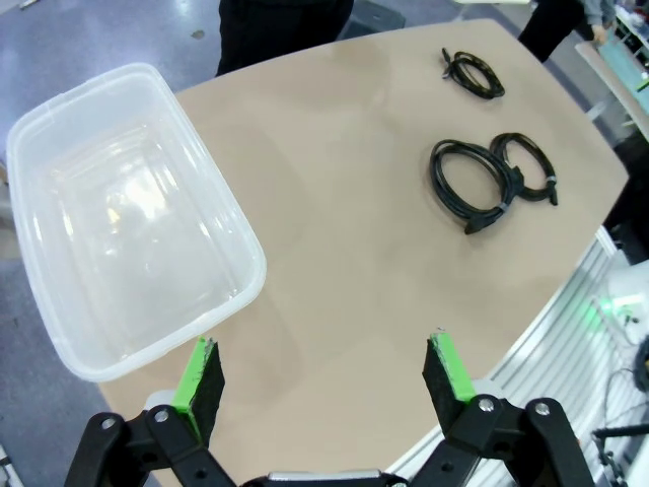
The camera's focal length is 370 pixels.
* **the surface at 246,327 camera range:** 407 millimetres
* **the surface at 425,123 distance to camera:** 591 millimetres
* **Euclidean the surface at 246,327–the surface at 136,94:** 319 millimetres
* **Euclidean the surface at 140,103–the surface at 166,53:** 1617 millimetres
